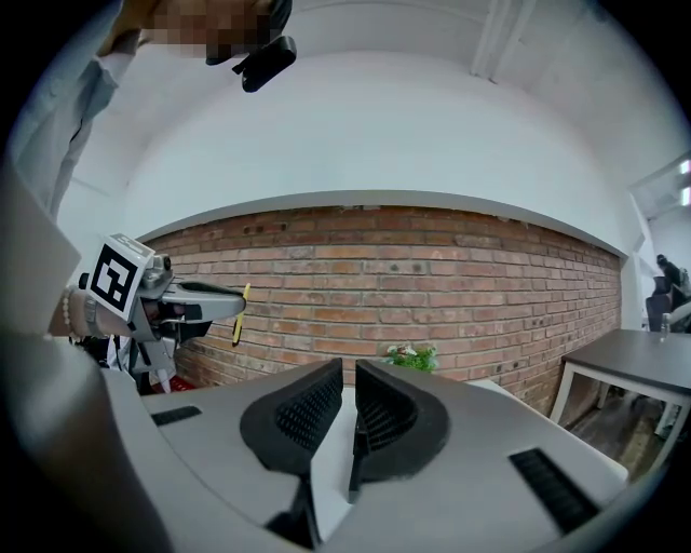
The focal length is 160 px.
pixel 393,347 distance from viewpoint ... 53.5 cm
larger camera distance pixel 375,137 or pixel 257,208 ... pixel 257,208
camera-to-pixel 289,314 distance ... 60.3 cm
lens-to-pixel 462,347 distance ... 51.9 cm
depth to pixel 245,336 ... 61.1 cm
